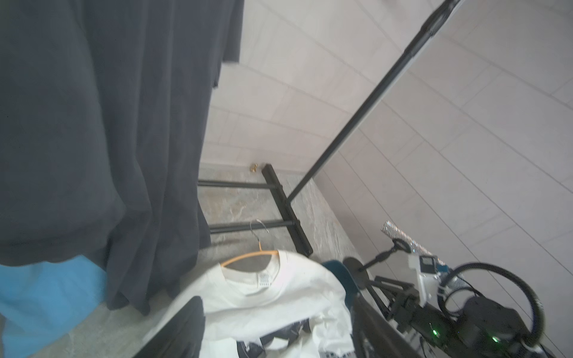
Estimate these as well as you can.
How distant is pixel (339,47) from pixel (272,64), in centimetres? 21.5 cm
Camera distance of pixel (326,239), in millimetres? 765 mm
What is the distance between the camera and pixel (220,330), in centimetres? 31.2 cm
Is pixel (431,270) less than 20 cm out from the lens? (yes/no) No
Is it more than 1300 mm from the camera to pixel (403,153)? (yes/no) No
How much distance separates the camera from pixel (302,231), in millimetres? 671 mm
